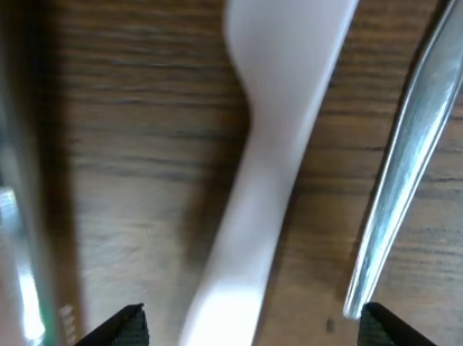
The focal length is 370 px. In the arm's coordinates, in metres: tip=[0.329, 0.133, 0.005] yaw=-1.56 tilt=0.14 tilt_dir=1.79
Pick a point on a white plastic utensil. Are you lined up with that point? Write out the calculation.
White plastic utensil: at (285, 26)
Going straight down, the gripper lands at: (259, 289)
Gap right in the image ≈ 0.005 m
Gap up in the image ≈ 0.070 m
Image right, in the arm's axes = (cos(yaw), sin(yaw)) = (cos(-1.56), sin(-1.56)) = (0.011, -1.000)
Image up, in the arm's axes = (-sin(yaw), cos(yaw)) = (1.000, 0.011)
Move = gap right × image right + gap up × image up = 0.005 × (0.011, -1.000) + 0.070 × (1.000, 0.011) = (0.070, -0.004) m
Goal = tip + move = (0.329, 0.133) + (0.070, -0.004) = (0.399, 0.129) m
Distance to move = √(0.070² + (-0.004)²) = 0.070 m
Lined up (within 0.02 m)? 0.070 ≥ 0.02, so no
